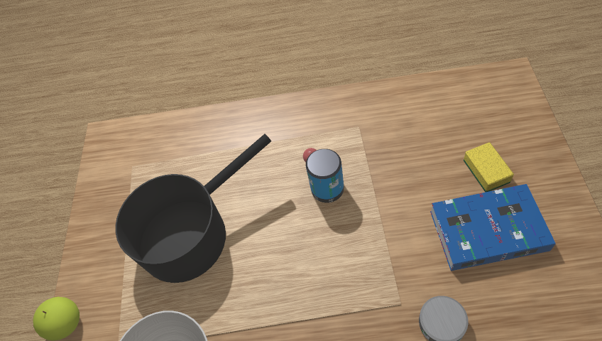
| distance camera to the sponge at (x=488, y=167) | 40.9 inches |
| the book at (x=490, y=227) depth estimate | 38.1 inches |
| the can at (x=325, y=175)–the sponge at (x=488, y=167) distance | 13.8 inches |
| camera-nearest of the spot at pixel (x=597, y=72) and the pot at (x=177, y=222) | the pot at (x=177, y=222) |
| the can at (x=325, y=175) distance from viewpoint | 39.0 inches |
| viewer distance to the spot at pixel (x=505, y=11) | 94.9 inches |
| camera range to the spot at pixel (x=204, y=263) | 39.6 inches |
